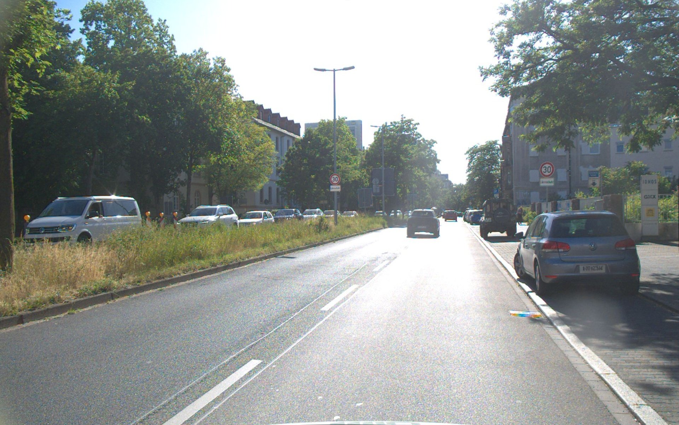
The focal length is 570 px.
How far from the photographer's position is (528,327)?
7.84 meters

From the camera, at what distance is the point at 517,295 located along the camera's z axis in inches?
425

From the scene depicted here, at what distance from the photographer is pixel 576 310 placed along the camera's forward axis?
29.4 feet

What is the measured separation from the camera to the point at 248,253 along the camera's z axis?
16500 millimetres

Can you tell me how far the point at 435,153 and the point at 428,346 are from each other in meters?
60.1

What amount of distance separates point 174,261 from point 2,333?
5443 mm

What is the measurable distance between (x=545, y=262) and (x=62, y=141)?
1358 inches

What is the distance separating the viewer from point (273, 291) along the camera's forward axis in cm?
1077

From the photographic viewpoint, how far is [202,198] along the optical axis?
215ft

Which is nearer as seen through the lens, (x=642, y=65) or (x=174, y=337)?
(x=174, y=337)

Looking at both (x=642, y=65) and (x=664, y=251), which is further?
(x=664, y=251)

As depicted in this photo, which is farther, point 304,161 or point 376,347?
point 304,161

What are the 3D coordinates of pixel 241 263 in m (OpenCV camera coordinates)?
(-2.76, 1.38, 15.21)

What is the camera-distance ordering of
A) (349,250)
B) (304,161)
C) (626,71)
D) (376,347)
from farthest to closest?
(304,161) > (349,250) > (626,71) > (376,347)

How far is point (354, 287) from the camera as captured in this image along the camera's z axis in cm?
1140

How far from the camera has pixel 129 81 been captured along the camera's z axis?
142 ft

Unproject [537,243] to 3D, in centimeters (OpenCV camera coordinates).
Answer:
(371, 62, 1100)

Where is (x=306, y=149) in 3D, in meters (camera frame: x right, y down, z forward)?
(-5.14, -7.53, 76.01)

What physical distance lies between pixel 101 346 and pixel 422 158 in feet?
193

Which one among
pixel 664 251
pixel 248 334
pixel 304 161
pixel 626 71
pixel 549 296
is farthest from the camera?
pixel 304 161

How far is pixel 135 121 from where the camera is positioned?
3794 centimetres

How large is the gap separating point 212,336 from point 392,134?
59.1m

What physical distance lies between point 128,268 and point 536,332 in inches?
293
